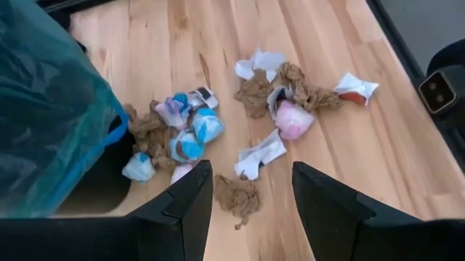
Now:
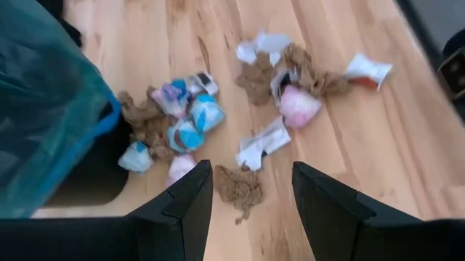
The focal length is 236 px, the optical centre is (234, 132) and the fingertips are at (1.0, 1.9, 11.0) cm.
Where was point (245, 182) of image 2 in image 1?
[243, 191]
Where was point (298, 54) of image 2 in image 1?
[292, 72]
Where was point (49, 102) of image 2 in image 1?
[66, 114]
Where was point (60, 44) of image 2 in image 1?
[77, 61]
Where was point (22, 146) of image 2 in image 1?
[41, 155]
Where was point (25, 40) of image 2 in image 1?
[49, 59]
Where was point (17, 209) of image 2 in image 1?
[34, 212]
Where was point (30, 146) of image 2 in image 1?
[48, 155]
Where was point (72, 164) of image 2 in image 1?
[83, 173]
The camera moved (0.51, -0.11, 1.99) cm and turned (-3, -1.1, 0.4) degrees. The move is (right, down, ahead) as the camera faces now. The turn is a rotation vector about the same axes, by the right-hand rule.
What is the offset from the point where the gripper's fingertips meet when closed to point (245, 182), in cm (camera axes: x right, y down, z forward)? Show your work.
Match in image 1: (243, 191)
Lens distortion: small
Without the rotation = (243, 191) rotated by (3, 1.1, -0.4) degrees = (248, 178)
Parallax in y = 178 - 182 = -4 px, too small to triangulate
Depth ~ 30.0 cm
Right of the camera = (x - centre x) * depth / focal length = (245 - 234) * 30.0 / 236 = 1.4 cm
Down from the camera = (y - centre y) * depth / focal length = (182 - 132) * 30.0 / 236 = 6.4 cm
Offset = (right, down, depth) - fingertips = (1.4, 6.4, 30.0) - (1.0, 1.9, 11.0) = (0.4, 4.5, 19.0) cm
Between the fingers? no
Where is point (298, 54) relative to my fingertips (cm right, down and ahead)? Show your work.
Match in image 1: (292, 72)
Lens distortion: small
Without the rotation = (292, 72) rotated by (3, 1.1, -0.4) degrees = (297, 58)
Parallax in y = 58 - 54 = 4 px, too small to triangulate
Depth ~ 32.9 cm
Right of the camera = (x - centre x) * depth / focal length = (298 - 234) * 32.9 / 236 = 8.9 cm
Down from the camera = (y - centre y) * depth / focal length = (54 - 132) * 32.9 / 236 = -10.9 cm
Offset = (right, down, depth) - fingertips = (8.9, -10.9, 32.9) - (1.0, 1.9, 11.0) = (7.9, -12.8, 21.9) cm
Between the fingers? no
